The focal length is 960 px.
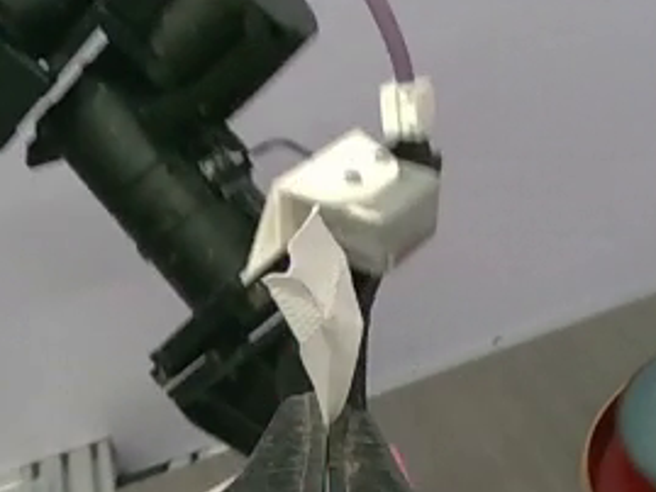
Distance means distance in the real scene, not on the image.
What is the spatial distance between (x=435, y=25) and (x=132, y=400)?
0.451 m

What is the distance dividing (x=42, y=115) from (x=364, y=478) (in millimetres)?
336

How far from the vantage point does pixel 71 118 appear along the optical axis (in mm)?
399

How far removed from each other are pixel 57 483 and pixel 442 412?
372 mm

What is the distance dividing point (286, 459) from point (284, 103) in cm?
73.6

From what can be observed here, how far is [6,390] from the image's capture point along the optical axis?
34.86 inches

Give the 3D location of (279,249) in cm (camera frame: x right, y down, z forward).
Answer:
(-1.8, 0.2, 36.4)

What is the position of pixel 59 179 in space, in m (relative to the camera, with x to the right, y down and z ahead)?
(-0.224, -0.055, 0.809)

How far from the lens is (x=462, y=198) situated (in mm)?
921

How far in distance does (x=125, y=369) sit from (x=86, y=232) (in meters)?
0.148

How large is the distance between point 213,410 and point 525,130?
57.1 cm

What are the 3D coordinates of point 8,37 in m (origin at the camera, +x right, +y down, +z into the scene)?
(-0.120, -0.078, 0.368)

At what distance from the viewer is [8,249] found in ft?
2.705

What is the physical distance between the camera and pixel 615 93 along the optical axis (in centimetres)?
91.3

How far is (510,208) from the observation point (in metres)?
0.941

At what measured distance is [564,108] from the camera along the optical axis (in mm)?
905

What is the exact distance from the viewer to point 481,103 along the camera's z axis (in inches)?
34.67

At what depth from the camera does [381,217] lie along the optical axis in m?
0.328
